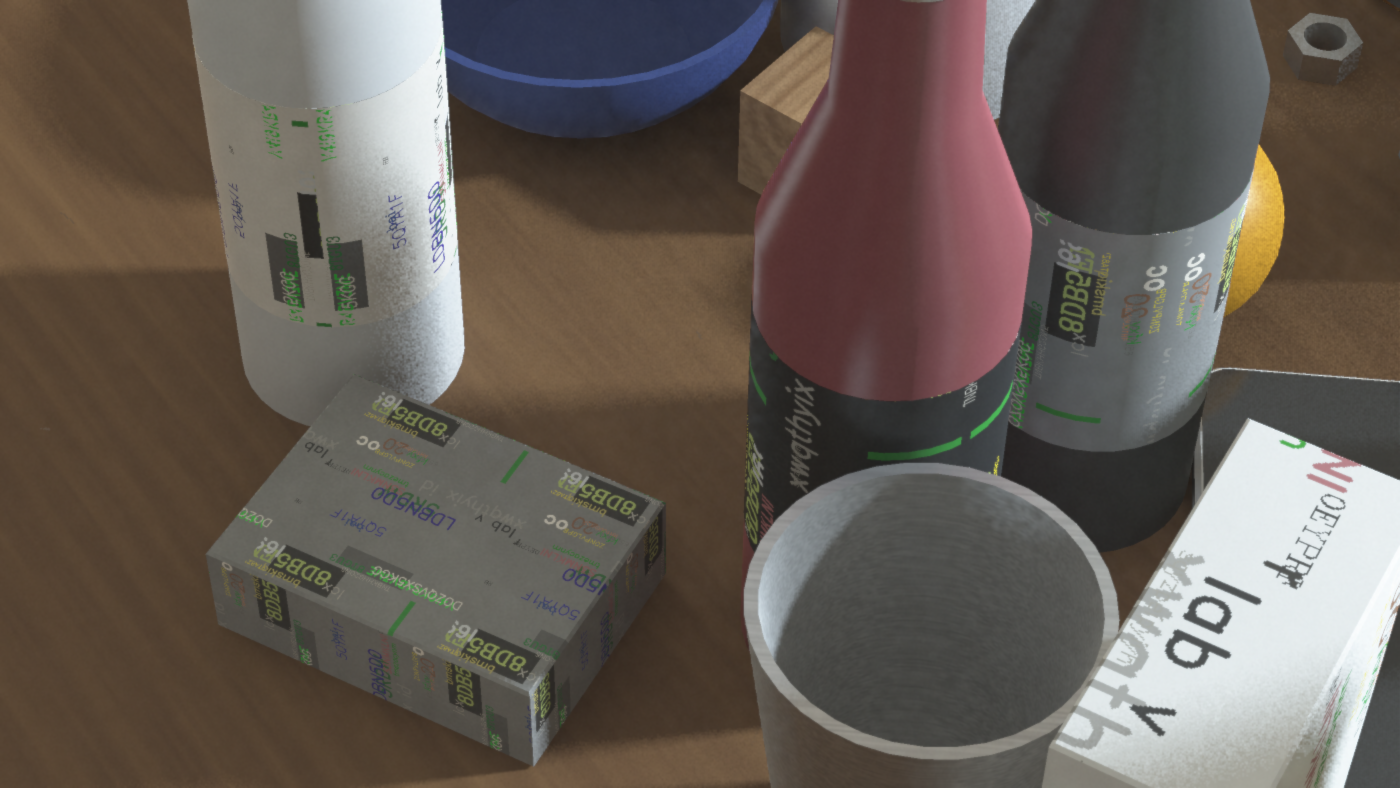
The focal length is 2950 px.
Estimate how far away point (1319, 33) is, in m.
0.882
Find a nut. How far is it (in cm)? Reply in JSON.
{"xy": [1326, 38], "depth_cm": 88.3}
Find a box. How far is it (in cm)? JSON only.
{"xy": [440, 566], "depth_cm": 71.2}
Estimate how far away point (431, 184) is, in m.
0.734
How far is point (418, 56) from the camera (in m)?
0.702
